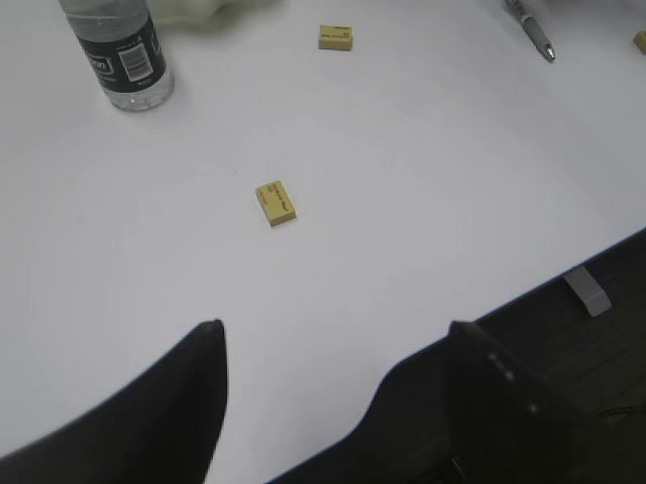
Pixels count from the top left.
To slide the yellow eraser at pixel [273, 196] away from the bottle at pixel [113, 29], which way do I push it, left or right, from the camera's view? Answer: right
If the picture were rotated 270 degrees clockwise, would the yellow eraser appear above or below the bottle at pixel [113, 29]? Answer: above
